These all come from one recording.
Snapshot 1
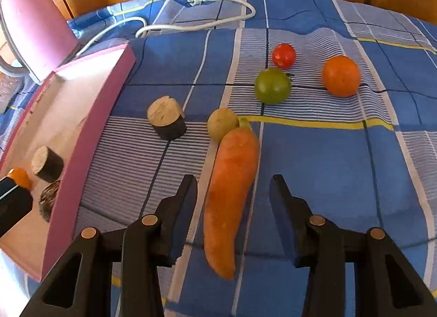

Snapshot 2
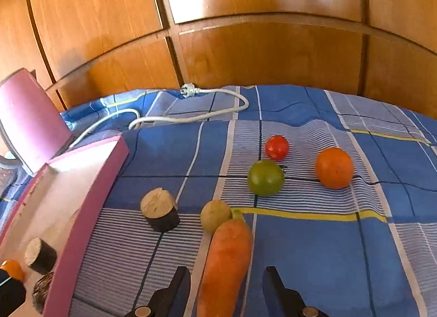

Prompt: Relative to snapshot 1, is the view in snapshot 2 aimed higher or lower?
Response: Higher.

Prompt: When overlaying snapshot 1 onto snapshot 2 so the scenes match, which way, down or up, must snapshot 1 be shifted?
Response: Down.

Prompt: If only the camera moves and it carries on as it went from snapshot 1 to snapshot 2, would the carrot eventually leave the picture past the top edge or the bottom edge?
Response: The bottom edge.

